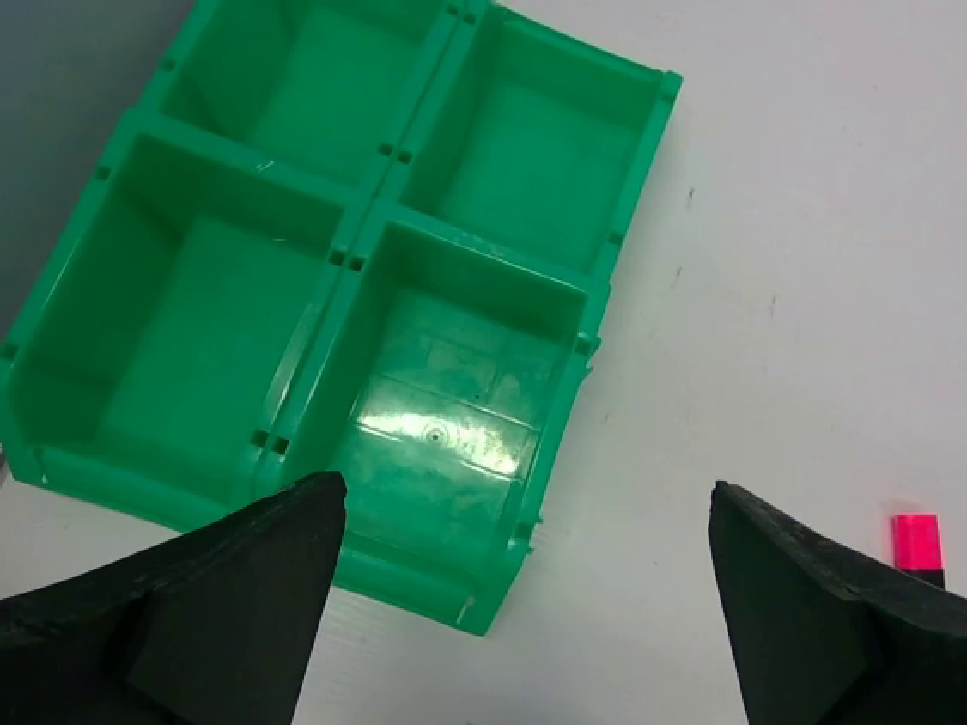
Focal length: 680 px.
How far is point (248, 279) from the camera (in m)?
0.38
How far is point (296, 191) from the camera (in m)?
0.31
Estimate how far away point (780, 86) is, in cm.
46.2
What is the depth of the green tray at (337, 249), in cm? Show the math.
True span ≈ 23.9 cm
Opposite edges: (90, 185), (591, 355)
Apparent span = √((591 - 90)² + (355 - 185)²) = 529 px
Depth = focal length × true span / apparent span = 680 × 23.9 / 529 = 30.7 cm
